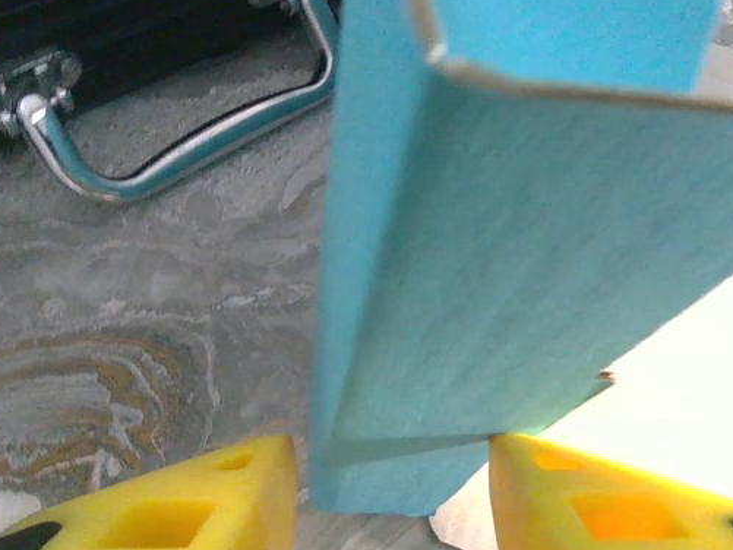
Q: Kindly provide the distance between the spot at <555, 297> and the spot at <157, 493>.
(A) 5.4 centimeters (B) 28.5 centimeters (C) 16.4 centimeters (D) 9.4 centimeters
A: (A)
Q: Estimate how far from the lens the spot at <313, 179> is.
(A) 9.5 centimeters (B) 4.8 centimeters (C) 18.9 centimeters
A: (C)
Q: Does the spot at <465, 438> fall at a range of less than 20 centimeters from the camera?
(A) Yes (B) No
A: (A)
